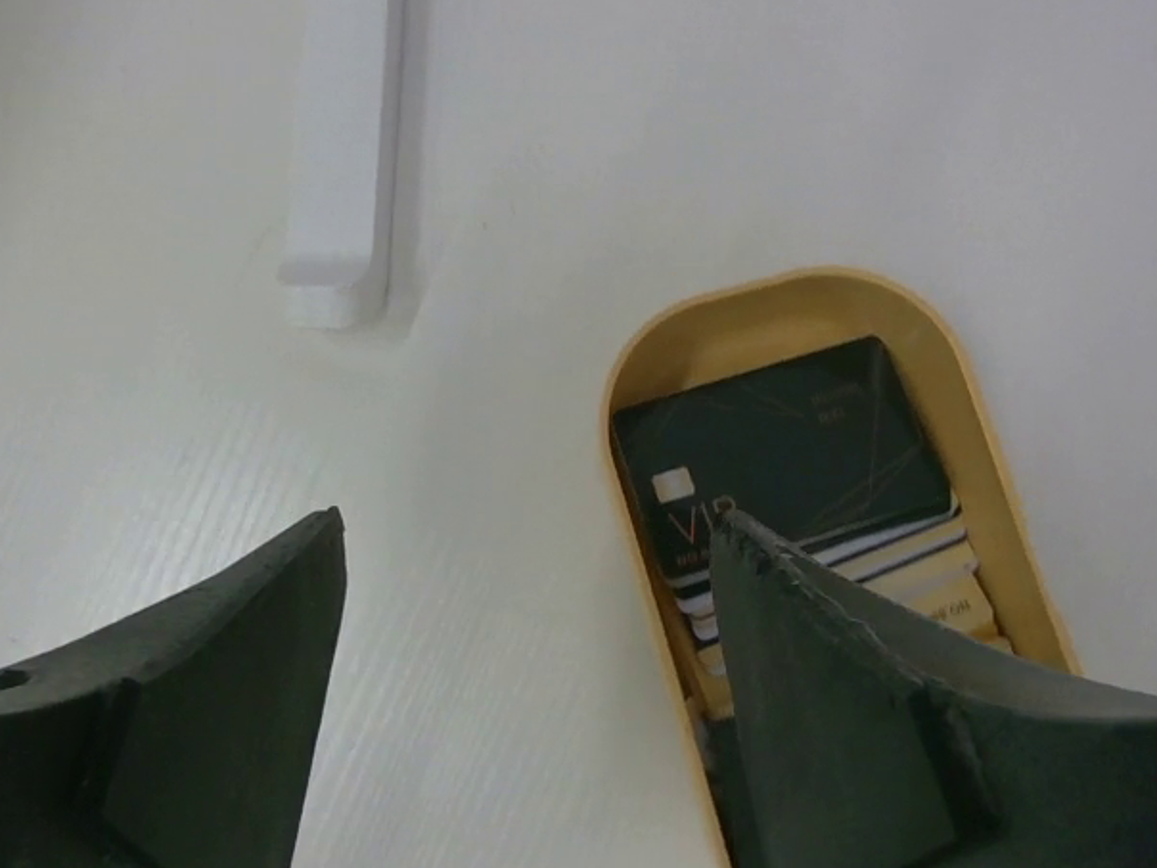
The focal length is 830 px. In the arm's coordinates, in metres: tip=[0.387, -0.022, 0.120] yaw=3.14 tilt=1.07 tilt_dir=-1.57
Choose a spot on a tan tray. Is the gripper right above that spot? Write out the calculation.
Tan tray: pixel (790, 315)
Spot straight below the gripper: (535, 549)
Offset right in the image: about 0.077 m
Offset up in the image: about 0.068 m
Image right, in the arm's axes = (cos(yaw), sin(yaw)) = (cos(3.14), sin(3.14)) = (-1.000, 0.002)
Image up, in the arm's axes = (-sin(yaw), cos(yaw)) = (-0.002, -1.000)
Move = offset right * image right + offset up * image up = 0.077 * (-1.000, 0.002) + 0.068 * (-0.002, -1.000) = (-0.077, -0.068) m
New position = tip + move = (0.387, -0.022) + (-0.077, -0.068) = (0.310, -0.090) m
Distance to move = sqrt((-0.077)^2 + (-0.068)^2) = 0.103 m
Lined up (within 0.02 m)? 0.103 >= 0.02, so no
